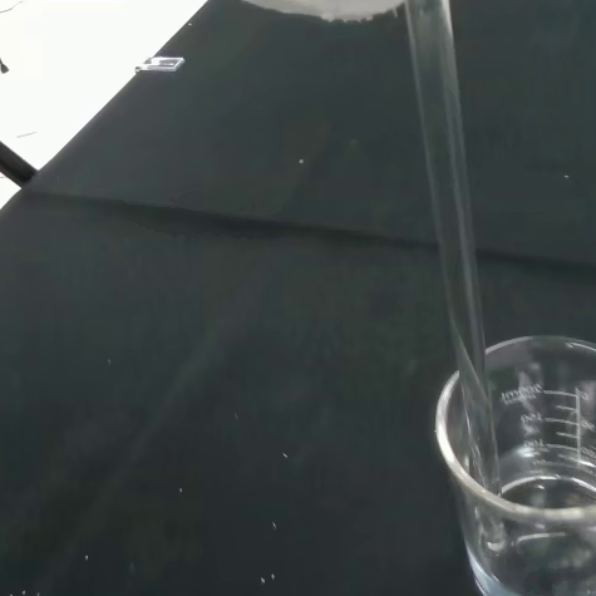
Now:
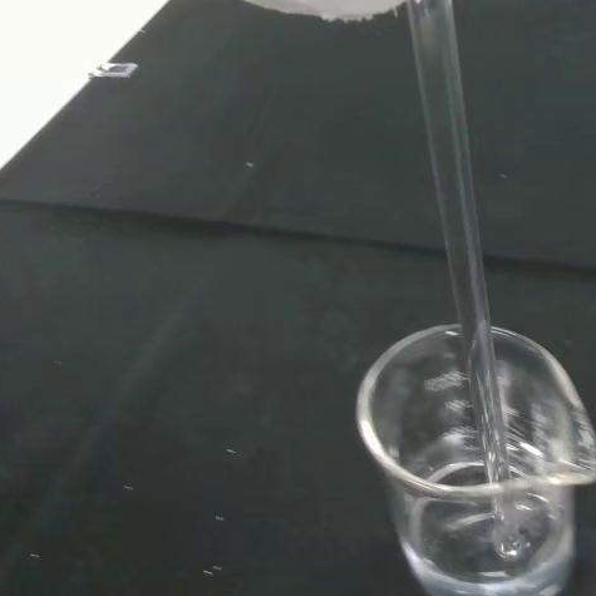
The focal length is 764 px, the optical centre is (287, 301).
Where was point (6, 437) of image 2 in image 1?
[57, 434]
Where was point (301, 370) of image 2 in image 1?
[357, 375]
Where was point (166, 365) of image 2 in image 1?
[217, 366]
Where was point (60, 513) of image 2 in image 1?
[112, 514]
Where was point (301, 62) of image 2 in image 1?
[352, 58]
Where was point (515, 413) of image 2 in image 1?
[593, 428]
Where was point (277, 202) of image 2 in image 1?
[329, 201]
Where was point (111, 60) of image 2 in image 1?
[158, 54]
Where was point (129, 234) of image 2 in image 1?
[178, 231]
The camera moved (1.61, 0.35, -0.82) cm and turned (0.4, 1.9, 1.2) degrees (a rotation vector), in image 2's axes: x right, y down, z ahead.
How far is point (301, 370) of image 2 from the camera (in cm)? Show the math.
Same point in image 1: (357, 375)
Lens distortion: small
Corrected for the turn = (357, 375) rotated by (-0.4, -1.9, -1.2) degrees = (333, 379)
Parallax in x = 333 - 301 = 32 px
Pixels from centre = 333 - 287 = 46 px
Depth = (focal length × move right - pixels from centre × move ahead) / parallax = (764 × 1.61 - 46 × (-0.82)) / 32 = (1230.04 - (-37.72)) / 32 = 1267.76 / 32 = 39.6 cm
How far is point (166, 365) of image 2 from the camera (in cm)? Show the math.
Same point in image 1: (217, 366)
Lens distortion: small
Corrected for the turn = (217, 366) rotated by (-0.4, -1.9, -1.2) degrees = (193, 373)
Parallax in x = 193 - 166 = 27 px
Pixels from centre = 193 - 287 = -94 px
Depth = (focal length × move right - pixels from centre × move ahead) / parallax = (764 × 1.61 - (-94) × (-0.82)) / 27 = (1230.04 - 77.08) / 27 = 1152.96 / 27 = 42.7 cm
